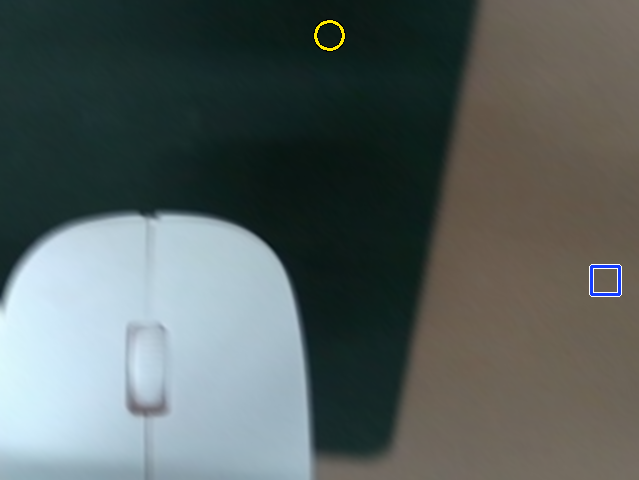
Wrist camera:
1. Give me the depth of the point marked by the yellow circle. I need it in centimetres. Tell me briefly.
Maybe 23.5 cm.
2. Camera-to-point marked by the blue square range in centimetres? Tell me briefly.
About 27.9 cm.
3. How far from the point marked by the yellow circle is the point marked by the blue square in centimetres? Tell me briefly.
I'd say 13.0 cm.
